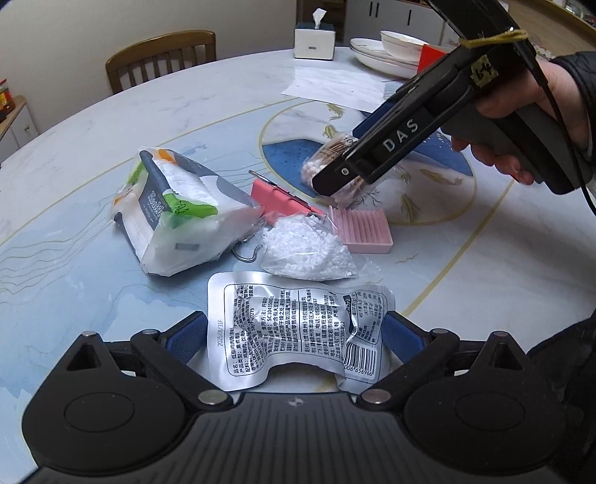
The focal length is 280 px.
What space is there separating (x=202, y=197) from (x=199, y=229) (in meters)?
0.02

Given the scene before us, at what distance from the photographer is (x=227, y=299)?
0.478ft

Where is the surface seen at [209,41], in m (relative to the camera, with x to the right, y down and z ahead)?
(-0.337, -0.810, 0.833)

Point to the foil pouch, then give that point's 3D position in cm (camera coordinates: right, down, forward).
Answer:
(298, 328), at (0.1, 3.9, 13.4)

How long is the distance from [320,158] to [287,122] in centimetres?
12.0

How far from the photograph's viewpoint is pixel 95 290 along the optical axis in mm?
165

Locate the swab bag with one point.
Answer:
(314, 167)

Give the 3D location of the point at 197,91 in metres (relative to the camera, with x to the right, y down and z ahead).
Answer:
(-0.157, -0.253, 0.380)

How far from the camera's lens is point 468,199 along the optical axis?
23.9 cm

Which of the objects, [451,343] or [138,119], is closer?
[451,343]

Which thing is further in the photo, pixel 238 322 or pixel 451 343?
pixel 238 322

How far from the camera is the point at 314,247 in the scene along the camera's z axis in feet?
0.53

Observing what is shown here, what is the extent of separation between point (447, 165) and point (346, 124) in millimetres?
130

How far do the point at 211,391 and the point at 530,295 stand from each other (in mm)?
247

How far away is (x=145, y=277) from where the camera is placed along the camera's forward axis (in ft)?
0.57

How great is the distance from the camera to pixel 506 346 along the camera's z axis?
0.230ft

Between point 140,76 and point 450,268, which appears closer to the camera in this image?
point 450,268

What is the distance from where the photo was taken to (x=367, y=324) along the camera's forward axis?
134mm

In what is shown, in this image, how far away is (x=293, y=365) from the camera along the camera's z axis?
14.4 cm
